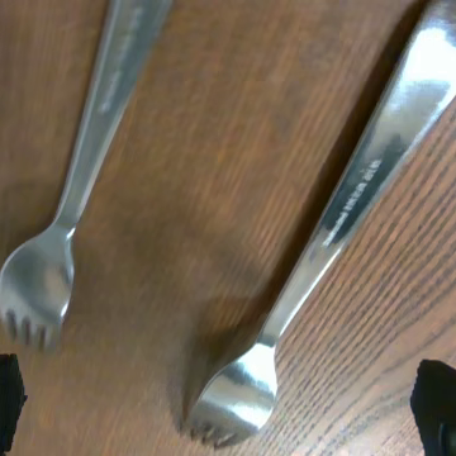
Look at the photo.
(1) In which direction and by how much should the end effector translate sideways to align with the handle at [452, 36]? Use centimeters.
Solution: right by 6
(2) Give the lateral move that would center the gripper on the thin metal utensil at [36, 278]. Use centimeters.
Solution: left by 7
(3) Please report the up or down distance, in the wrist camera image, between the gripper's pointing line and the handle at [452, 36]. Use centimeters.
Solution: up by 7
